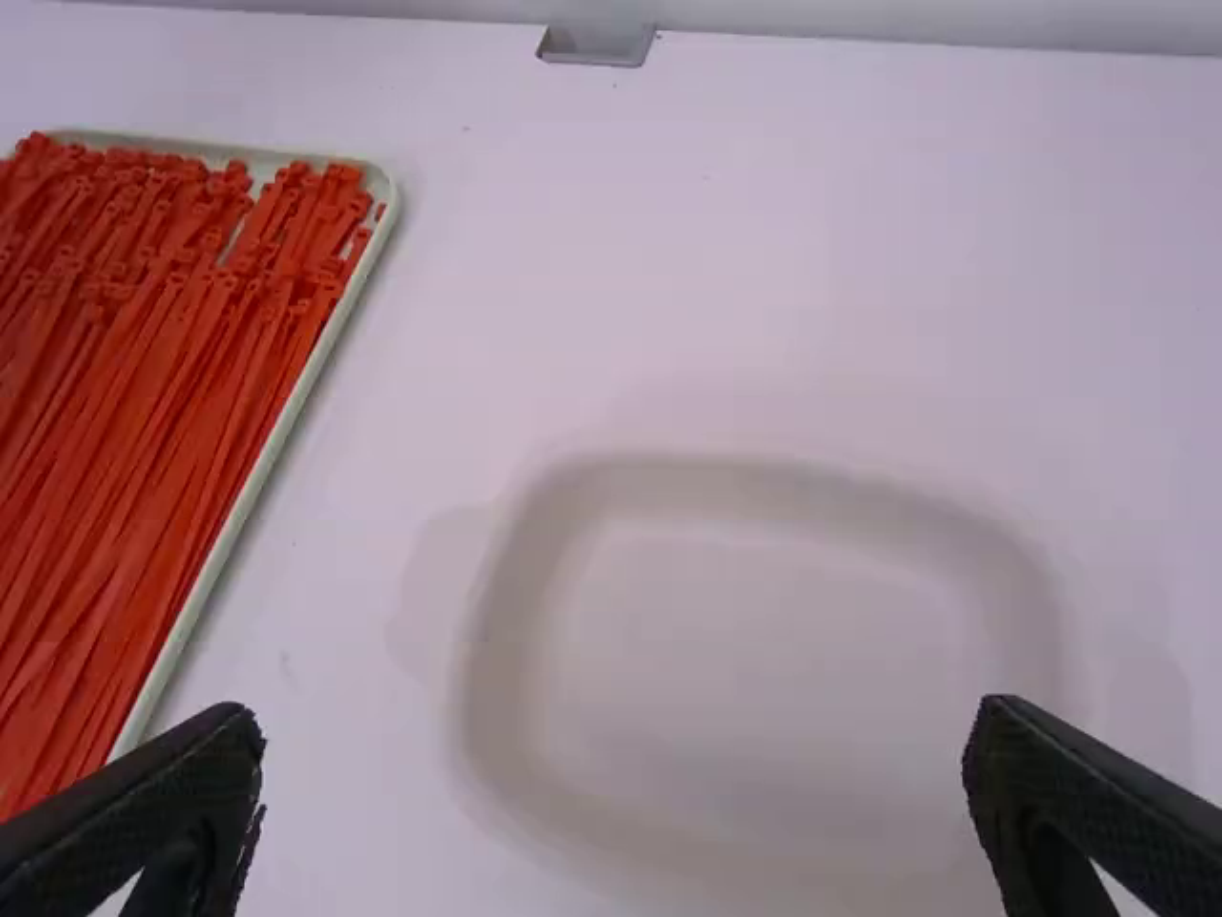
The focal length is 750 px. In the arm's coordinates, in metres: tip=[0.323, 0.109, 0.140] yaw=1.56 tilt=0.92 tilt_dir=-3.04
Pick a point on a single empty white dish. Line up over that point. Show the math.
Single empty white dish: pixel (743, 650)
Where the gripper would land: (699, 800)
Offset right in the picture ≈ 0.018 m
Offset up in the picture ≈ 0.048 m
Picture right, in the arm's axes = (cos(yaw), sin(yaw)) = (cos(1.56), sin(1.56)) = (0.011, 1.000)
Picture up, in the arm's axes = (-sin(yaw), cos(yaw)) = (-1.000, 0.011)
Move = offset right * picture right + offset up * picture up = 0.018 * (0.011, 1.000) + 0.048 * (-1.000, 0.011) = (-0.048, 0.019) m
Target = tip + move = (0.323, 0.109) + (-0.048, 0.019) = (0.275, 0.128) m
Length of the move = sqrt((-0.048)^2 + 0.019^2) = 0.052 m
Lined up before moving (within 0.02 m)? 0.052 >= 0.02, so no
